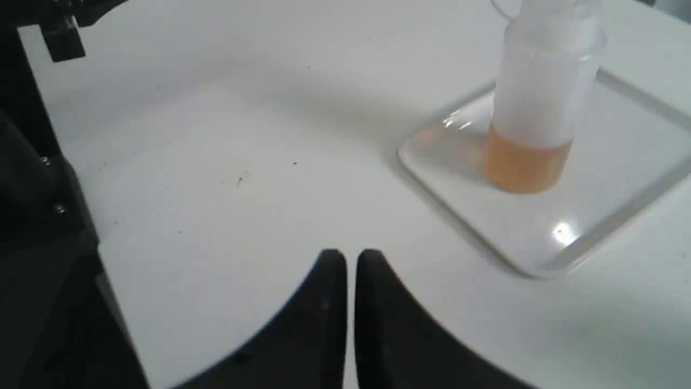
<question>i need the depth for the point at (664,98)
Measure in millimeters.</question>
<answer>The depth is 529 millimeters.</answer>
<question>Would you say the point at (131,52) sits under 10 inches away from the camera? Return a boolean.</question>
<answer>False</answer>
